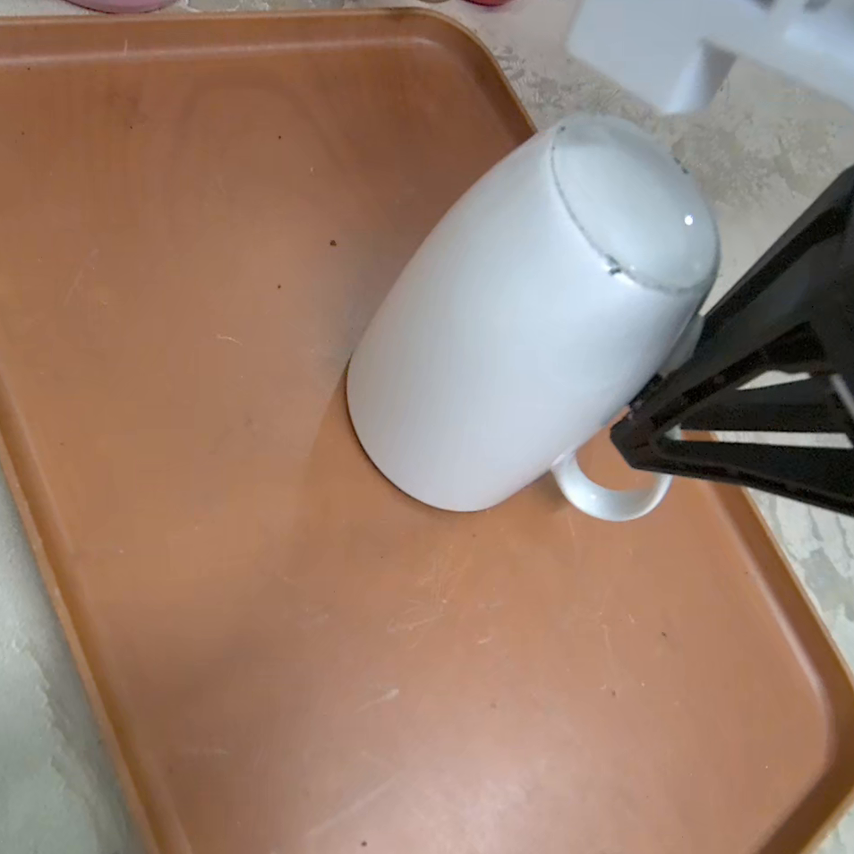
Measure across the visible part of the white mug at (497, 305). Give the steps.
Physical size ~ 8.0 cm
Opposite edges: (396, 283), (675, 346)
Size in pixels = sqrt((675 - 396)**2 + (346 - 283)**2) = 286 px
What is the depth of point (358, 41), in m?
0.290
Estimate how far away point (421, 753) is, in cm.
19.4
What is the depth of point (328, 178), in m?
0.257
